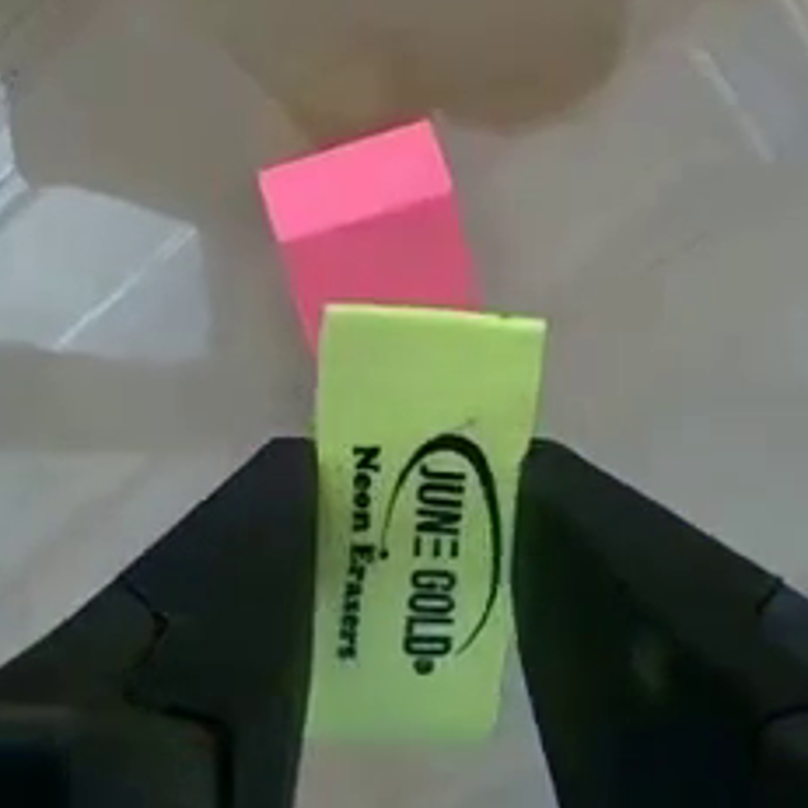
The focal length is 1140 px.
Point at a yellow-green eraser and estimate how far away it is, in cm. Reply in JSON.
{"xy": [431, 376], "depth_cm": 9.6}
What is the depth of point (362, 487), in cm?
9.7
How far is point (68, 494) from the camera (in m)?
0.157
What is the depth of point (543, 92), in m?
0.138
